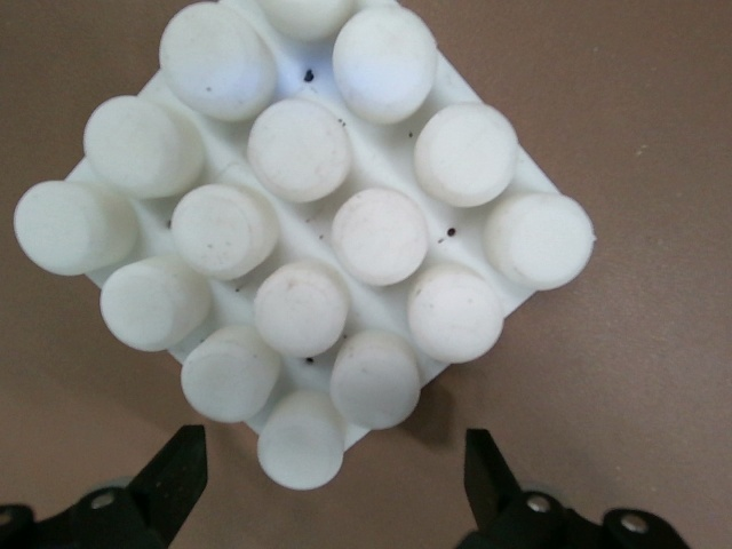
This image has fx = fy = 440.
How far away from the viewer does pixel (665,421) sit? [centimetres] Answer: About 15.2 cm from the camera.
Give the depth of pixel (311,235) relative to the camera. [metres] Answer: Close to 0.140 m.
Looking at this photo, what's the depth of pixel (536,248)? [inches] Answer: It's about 4.7 in away.
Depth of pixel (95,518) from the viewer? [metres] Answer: 0.098 m or so.
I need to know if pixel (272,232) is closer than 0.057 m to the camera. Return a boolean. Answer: False
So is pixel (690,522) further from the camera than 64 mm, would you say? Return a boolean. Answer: True
